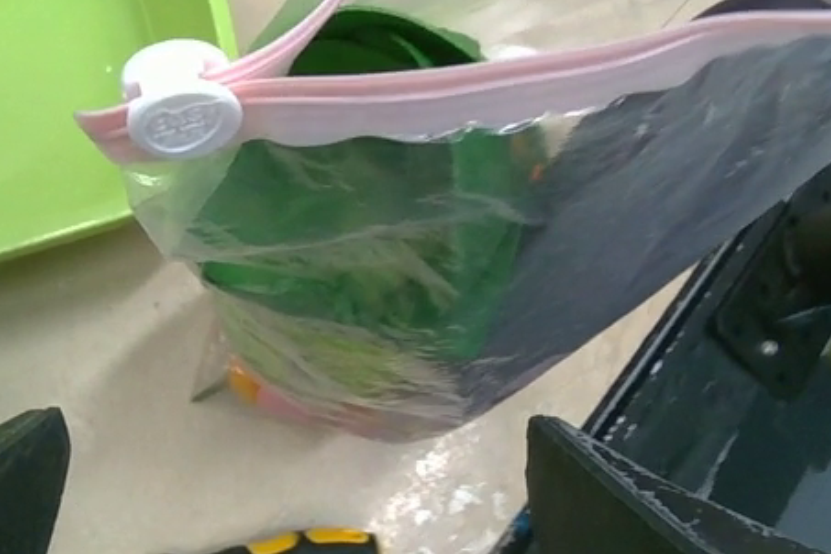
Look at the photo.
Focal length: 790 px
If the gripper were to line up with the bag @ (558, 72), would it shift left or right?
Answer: right
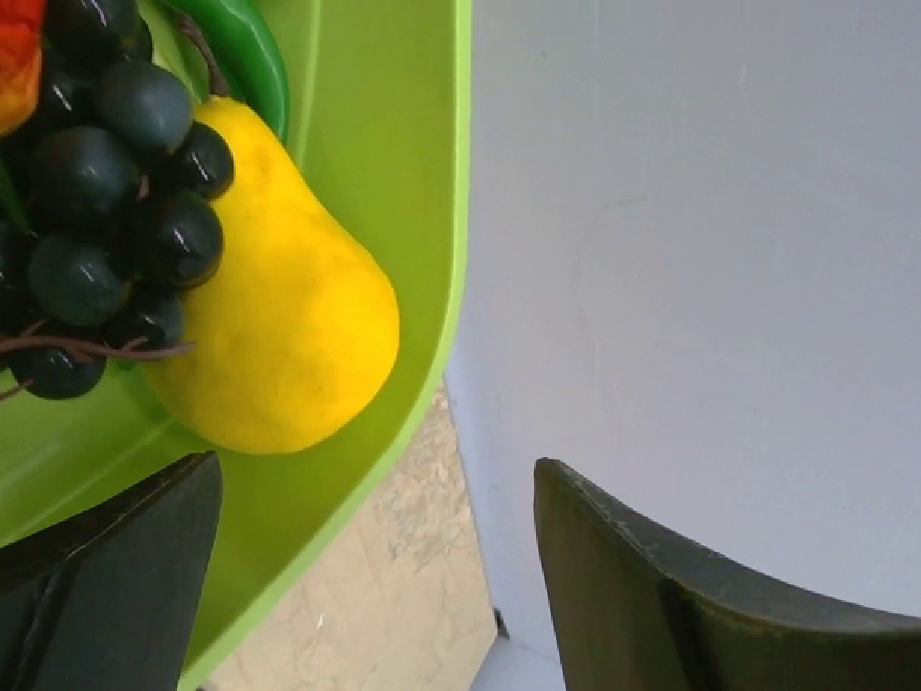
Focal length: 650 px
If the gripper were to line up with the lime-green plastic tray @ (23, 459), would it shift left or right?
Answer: left
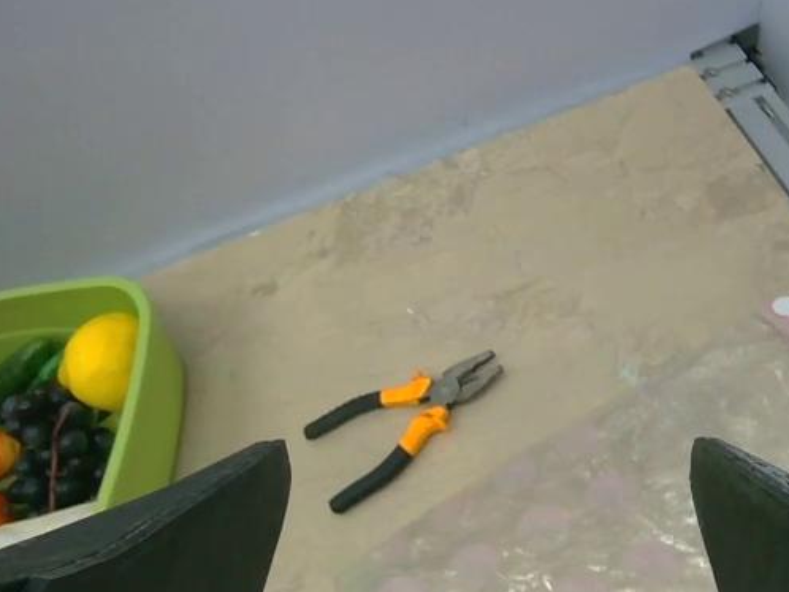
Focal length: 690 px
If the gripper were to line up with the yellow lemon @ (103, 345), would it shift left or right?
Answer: left
